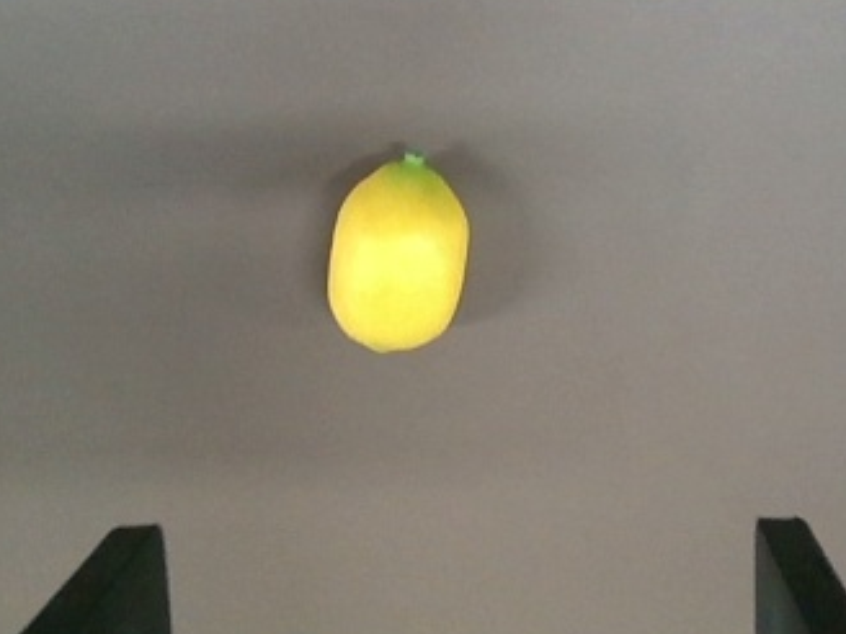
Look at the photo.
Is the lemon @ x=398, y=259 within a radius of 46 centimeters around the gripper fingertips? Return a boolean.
True
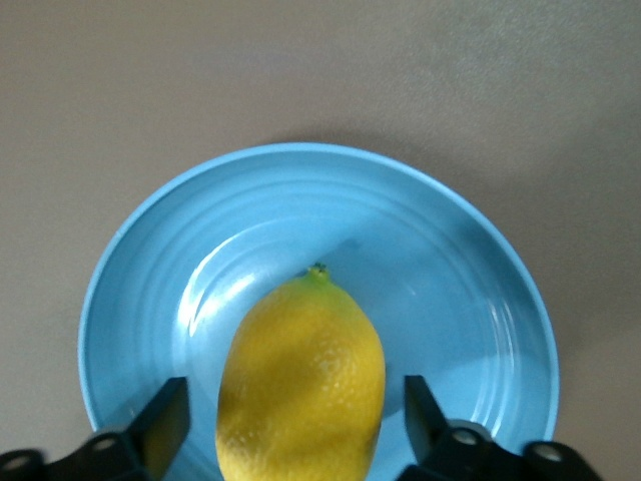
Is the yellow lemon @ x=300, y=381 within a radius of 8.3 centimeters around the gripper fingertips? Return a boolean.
True
